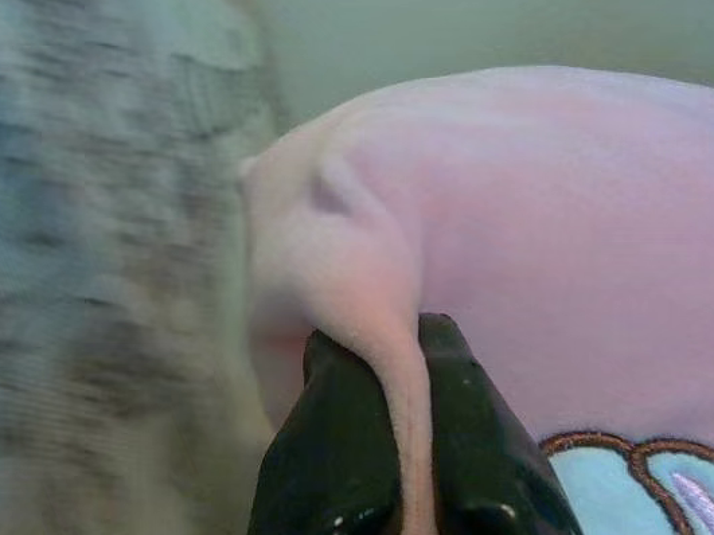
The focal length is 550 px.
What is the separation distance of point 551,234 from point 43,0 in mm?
227

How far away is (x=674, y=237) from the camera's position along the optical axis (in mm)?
118

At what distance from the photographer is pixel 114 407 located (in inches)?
7.98

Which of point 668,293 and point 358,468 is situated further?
point 668,293

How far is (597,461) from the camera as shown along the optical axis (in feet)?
0.31

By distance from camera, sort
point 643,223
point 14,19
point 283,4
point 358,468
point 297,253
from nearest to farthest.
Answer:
point 358,468 < point 297,253 < point 643,223 < point 14,19 < point 283,4

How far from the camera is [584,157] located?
12.2 cm

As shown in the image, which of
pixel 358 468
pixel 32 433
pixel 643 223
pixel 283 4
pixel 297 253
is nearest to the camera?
pixel 358 468

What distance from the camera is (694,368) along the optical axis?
104 mm

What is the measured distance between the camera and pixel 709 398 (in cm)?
10.1

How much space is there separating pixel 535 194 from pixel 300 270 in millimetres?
58

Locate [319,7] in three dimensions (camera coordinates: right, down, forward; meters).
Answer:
(-0.060, -0.408, 0.863)

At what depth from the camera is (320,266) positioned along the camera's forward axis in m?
0.09

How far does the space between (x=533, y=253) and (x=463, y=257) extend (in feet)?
0.05

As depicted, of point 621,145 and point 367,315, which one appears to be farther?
point 621,145

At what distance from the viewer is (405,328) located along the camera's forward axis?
0.07 meters

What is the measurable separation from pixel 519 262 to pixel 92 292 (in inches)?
6.24

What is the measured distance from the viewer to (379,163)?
112 mm

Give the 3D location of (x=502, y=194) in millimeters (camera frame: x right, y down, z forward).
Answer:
(30, -15, 116)

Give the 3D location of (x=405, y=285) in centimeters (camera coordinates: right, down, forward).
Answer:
(0.8, 0.3, 8.8)

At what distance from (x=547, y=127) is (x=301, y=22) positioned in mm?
832

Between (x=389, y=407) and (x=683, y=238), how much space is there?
8.7 cm
